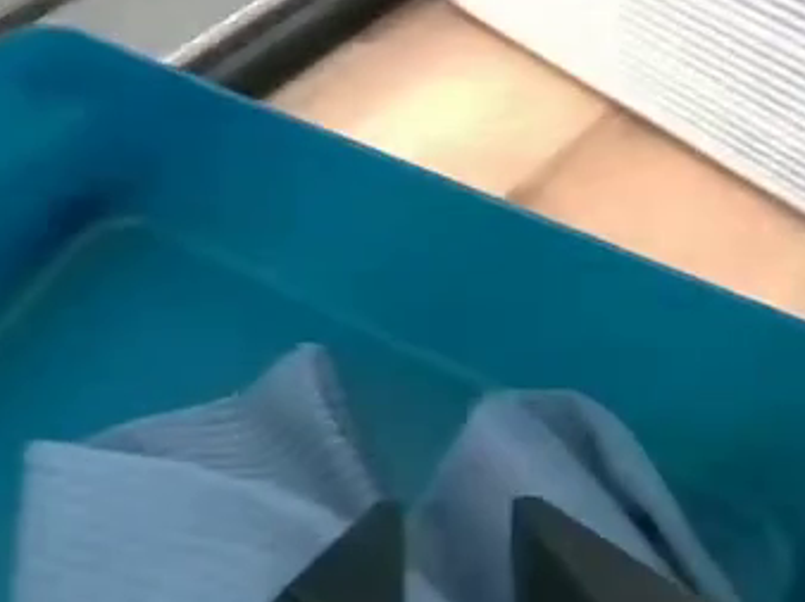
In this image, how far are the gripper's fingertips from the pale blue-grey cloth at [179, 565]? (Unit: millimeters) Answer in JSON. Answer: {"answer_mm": 99}
